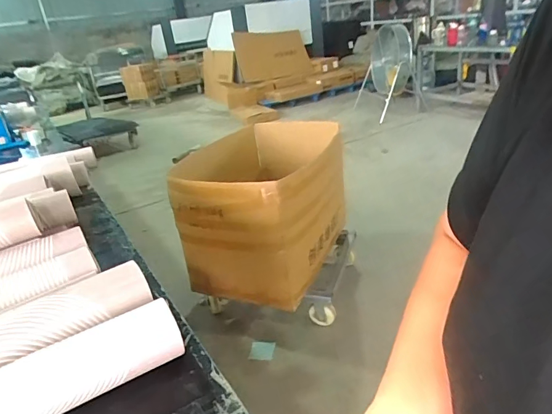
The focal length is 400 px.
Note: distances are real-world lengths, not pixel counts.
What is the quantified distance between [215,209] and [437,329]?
138.9cm

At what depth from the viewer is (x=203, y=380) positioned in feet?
1.868

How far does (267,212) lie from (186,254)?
515mm

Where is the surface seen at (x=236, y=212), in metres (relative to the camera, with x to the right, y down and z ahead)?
(-0.153, 0.021, 1.587)

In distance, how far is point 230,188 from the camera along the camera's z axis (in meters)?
1.545

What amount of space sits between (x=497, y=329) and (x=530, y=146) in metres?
0.106

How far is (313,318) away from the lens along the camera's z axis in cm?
189.8

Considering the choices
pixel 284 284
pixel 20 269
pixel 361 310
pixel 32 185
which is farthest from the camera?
pixel 361 310

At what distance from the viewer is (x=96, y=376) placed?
53.9 cm

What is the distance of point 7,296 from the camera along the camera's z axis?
0.681 metres

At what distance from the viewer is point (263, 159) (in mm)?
2634

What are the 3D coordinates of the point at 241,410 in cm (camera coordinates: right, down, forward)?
(-4.5, 26.1, 51.8)

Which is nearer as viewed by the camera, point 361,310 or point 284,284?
point 284,284

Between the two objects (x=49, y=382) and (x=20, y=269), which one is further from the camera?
(x=20, y=269)

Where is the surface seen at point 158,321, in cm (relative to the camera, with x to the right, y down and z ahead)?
(-17.2, 16.7, 59.3)

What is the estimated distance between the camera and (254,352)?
5.968ft

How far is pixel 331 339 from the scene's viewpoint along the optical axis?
205.8 centimetres

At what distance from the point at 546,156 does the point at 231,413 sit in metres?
0.463

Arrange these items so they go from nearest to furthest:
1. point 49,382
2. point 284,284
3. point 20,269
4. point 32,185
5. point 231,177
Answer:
point 49,382 < point 20,269 < point 32,185 < point 284,284 < point 231,177

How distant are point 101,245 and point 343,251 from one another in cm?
149.3

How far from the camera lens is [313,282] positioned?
1919 mm

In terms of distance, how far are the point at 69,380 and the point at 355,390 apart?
132.4 centimetres

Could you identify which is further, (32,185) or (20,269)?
(32,185)
